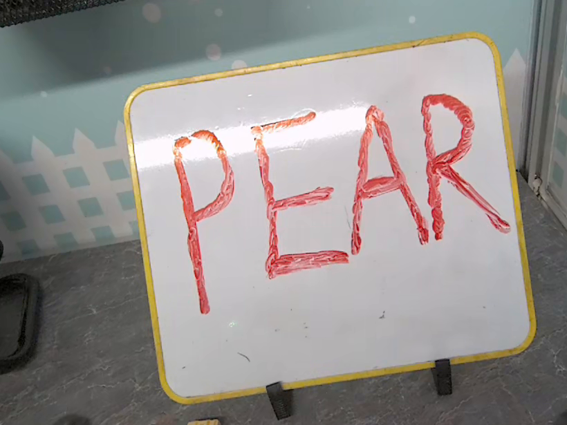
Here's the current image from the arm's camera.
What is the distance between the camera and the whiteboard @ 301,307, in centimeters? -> Around 43.5 cm.
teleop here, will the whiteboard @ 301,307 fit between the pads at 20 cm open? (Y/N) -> N.
